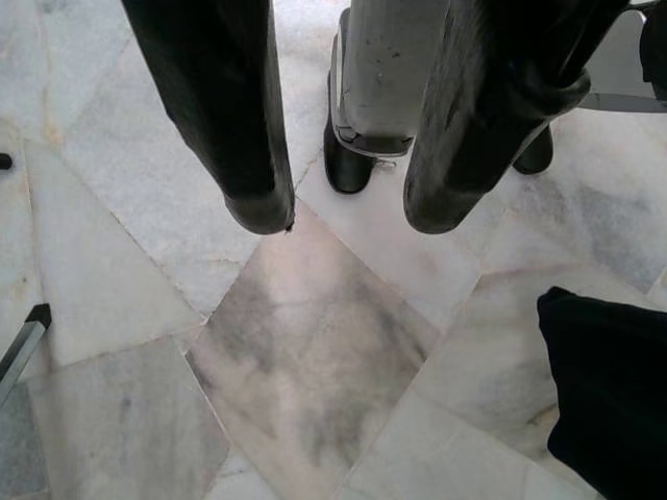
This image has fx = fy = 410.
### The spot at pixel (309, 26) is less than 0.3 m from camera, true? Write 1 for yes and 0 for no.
0

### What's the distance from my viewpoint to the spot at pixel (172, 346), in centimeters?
61.6 cm

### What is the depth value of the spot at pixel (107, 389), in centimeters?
61.4 cm

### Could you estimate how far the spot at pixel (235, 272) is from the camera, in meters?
0.616 m

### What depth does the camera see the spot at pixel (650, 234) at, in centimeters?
62.8 cm

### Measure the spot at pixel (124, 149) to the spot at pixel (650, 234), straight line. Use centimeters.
80.7 cm

